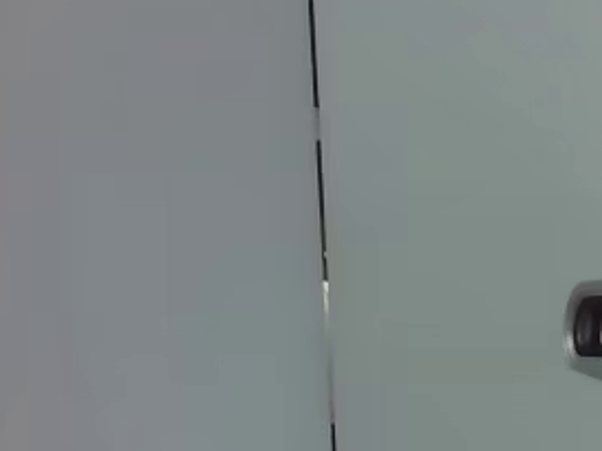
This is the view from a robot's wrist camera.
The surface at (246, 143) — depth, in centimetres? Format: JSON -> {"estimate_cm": 81.3}
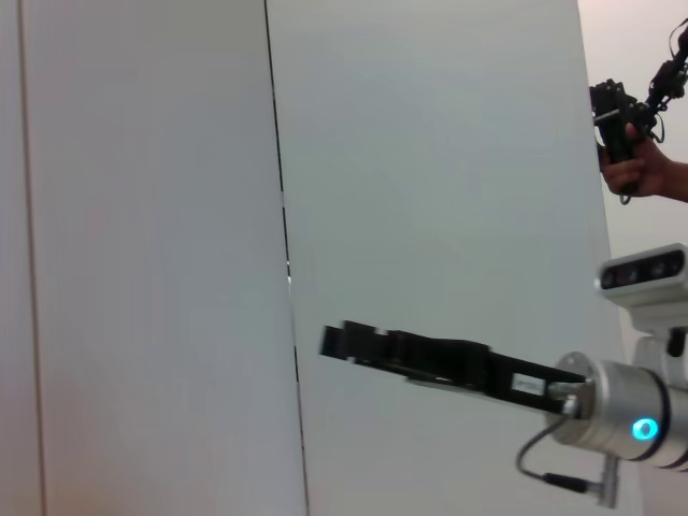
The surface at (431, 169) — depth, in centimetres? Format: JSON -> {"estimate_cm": 81.7}
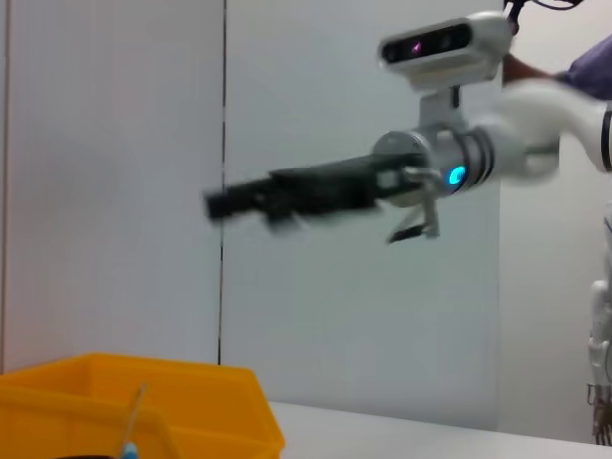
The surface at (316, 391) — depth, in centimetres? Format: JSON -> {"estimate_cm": 87.3}
